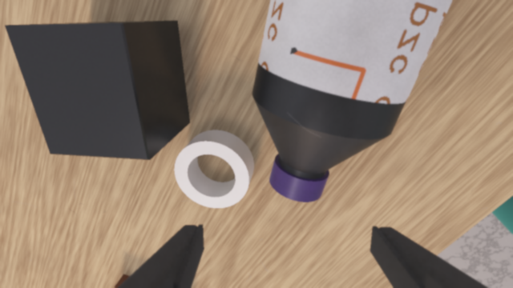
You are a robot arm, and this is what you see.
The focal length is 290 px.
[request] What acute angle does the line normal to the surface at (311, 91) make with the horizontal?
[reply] 75 degrees.
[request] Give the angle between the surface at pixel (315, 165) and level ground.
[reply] 36 degrees.
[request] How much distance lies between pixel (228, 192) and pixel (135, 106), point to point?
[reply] 8.5 cm.
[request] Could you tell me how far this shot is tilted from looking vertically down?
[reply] 26 degrees.
